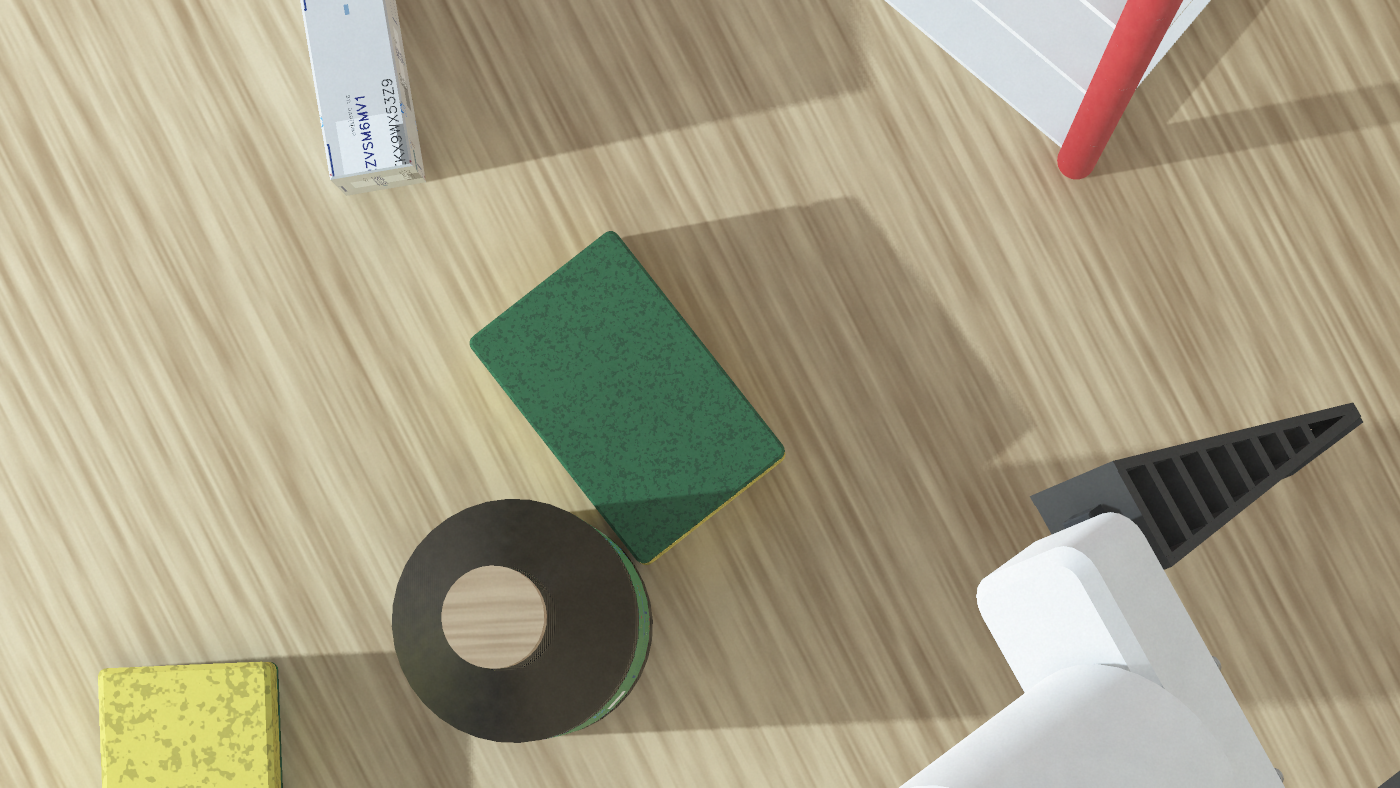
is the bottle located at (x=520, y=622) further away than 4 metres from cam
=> no
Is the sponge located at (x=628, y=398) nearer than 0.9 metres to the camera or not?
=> no
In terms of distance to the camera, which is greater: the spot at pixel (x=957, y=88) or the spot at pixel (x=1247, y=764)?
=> the spot at pixel (x=957, y=88)
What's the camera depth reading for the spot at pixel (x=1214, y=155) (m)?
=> 2.01 metres
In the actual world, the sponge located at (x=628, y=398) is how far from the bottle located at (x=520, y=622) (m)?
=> 0.28 metres
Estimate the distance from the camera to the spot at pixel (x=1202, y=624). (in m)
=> 2.01 metres
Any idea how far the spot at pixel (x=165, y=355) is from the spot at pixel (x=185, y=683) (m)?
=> 0.12 metres
